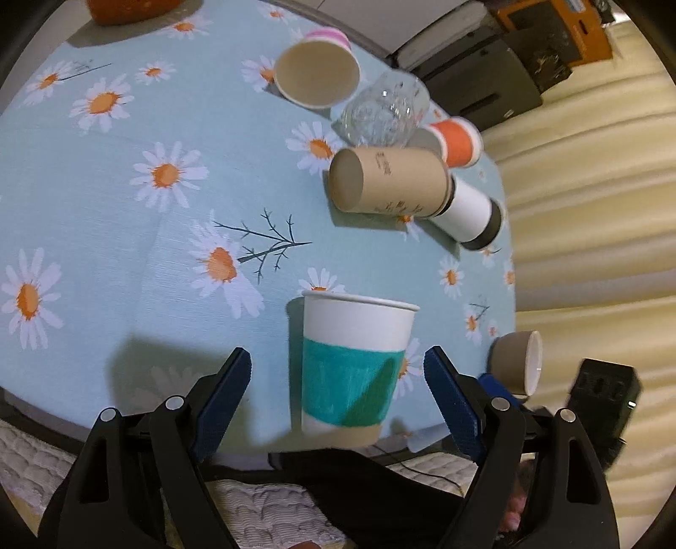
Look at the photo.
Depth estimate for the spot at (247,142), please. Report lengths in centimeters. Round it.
17 cm

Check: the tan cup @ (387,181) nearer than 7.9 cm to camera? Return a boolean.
false

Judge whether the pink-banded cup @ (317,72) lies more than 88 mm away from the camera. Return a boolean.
true

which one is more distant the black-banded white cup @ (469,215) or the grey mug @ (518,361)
the grey mug

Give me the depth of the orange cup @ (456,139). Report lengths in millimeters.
252 mm

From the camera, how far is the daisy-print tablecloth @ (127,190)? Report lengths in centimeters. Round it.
12 cm

